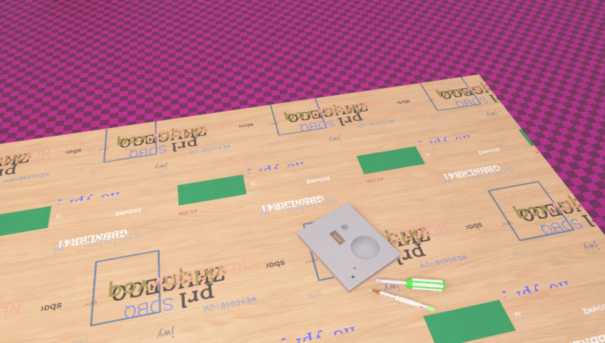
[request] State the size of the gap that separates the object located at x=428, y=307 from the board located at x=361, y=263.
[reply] About 15 mm
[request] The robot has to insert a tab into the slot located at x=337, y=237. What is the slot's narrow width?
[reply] About 14 mm
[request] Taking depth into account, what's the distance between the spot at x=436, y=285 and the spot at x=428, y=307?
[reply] About 40 mm
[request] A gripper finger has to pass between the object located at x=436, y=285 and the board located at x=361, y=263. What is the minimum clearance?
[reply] About 10 mm
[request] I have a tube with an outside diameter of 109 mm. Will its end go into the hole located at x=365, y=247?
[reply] No
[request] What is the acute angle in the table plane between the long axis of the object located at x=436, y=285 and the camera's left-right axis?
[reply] About 5 degrees
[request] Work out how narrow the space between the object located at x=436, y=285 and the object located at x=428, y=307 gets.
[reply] About 12 mm
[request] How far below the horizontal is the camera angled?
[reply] About 47 degrees
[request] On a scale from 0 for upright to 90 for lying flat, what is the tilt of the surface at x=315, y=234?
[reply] About 90 degrees
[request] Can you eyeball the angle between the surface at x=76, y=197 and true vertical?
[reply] About 90 degrees
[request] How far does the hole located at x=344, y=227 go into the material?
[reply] About 7 mm
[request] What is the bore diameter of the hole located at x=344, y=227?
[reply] About 12 mm
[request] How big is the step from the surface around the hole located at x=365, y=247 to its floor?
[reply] About 11 mm
